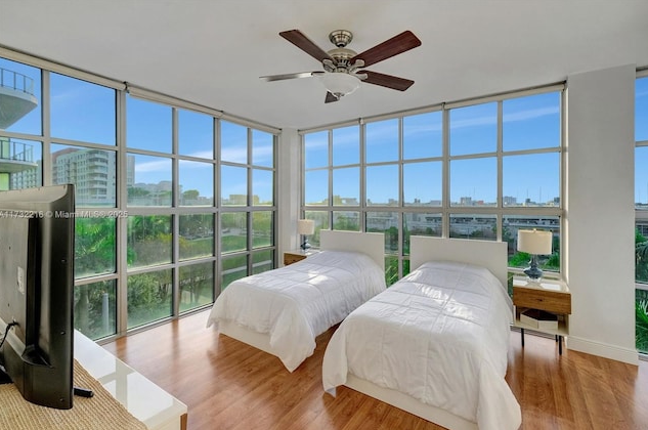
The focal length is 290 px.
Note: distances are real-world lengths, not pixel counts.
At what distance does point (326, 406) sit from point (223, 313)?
1558 mm

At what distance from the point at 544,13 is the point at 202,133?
3910 millimetres

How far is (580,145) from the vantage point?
3.00m

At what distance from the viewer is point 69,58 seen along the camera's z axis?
2.72 metres

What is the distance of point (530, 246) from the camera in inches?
119

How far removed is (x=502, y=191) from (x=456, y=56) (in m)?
1.85

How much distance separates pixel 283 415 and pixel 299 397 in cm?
21

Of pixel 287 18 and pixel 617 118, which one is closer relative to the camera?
pixel 287 18

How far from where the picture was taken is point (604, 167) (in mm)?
2886

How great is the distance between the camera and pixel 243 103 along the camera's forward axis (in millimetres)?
3954

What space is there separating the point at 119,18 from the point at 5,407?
2.47m

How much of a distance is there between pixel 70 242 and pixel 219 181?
3785 millimetres

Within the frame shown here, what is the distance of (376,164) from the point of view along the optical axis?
4.62m

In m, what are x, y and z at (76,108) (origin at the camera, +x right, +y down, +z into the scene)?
(-2.58, -1.11, 3.05)

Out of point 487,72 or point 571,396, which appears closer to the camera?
point 571,396

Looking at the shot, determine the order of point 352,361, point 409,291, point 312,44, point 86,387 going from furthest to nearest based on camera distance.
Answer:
point 409,291
point 352,361
point 312,44
point 86,387

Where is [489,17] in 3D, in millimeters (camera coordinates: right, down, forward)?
(1212, -1439, 2134)

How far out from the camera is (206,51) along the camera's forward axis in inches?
103

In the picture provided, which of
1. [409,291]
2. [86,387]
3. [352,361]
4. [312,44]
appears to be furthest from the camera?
[409,291]

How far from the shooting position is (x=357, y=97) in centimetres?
377

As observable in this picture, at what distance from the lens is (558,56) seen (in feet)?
8.77

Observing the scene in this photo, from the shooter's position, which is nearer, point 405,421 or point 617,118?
point 405,421

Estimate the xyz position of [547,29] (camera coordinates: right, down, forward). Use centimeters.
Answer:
(173, -144, 226)
